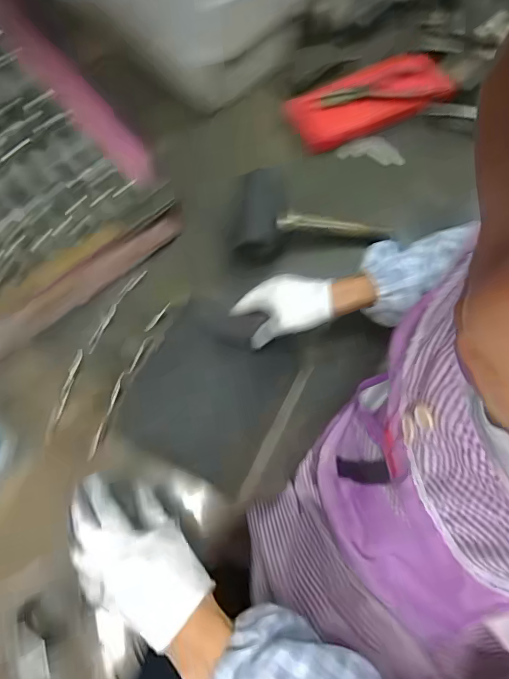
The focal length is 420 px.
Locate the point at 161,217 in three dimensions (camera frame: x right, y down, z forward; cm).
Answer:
(-12.2, -16.0, 54.8)

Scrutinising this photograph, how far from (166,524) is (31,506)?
263 mm

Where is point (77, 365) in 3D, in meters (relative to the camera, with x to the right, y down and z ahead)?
(-0.226, 0.033, 0.539)

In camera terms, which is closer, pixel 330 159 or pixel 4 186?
pixel 4 186

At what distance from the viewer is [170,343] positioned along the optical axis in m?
0.58

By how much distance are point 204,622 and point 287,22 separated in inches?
31.89

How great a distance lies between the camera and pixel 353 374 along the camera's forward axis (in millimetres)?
865

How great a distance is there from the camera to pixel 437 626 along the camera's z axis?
429 mm

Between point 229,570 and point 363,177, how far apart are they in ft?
2.14

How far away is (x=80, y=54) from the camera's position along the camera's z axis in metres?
0.79

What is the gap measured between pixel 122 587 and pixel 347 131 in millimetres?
688

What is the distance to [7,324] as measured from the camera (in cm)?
51.3

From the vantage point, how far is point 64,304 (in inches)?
21.09

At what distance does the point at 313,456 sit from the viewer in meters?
0.57

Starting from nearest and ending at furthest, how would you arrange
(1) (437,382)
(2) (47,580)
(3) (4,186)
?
(1) (437,382) < (2) (47,580) < (3) (4,186)

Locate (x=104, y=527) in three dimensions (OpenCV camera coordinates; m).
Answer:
(-0.124, 0.155, 0.347)

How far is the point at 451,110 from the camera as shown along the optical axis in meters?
0.71

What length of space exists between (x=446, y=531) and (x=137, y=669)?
0.35 meters

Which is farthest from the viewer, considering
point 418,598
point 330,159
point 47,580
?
point 330,159

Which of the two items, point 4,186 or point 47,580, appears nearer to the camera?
point 47,580

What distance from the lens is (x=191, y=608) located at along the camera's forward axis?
0.33 m

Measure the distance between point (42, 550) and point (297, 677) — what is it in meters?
0.35

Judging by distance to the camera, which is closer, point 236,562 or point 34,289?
point 34,289
